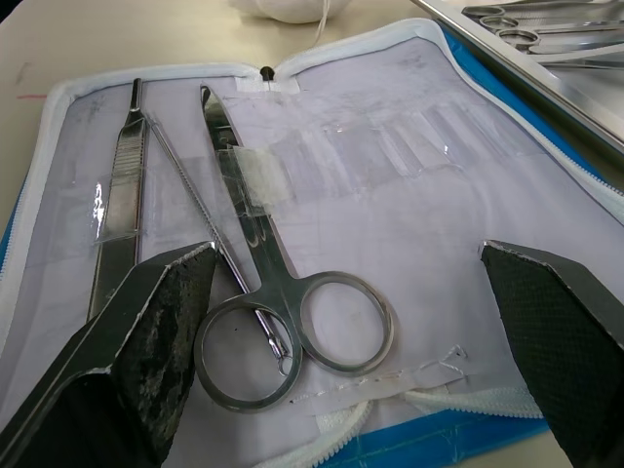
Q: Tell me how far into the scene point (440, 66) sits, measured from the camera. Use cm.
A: 16.9 centimetres
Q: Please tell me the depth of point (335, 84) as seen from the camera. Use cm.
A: 16.6 centimetres
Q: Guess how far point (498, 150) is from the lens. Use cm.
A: 12.8 centimetres
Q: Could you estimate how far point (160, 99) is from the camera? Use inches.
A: 6.1 inches
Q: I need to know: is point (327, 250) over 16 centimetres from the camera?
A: No
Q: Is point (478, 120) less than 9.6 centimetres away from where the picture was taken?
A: No
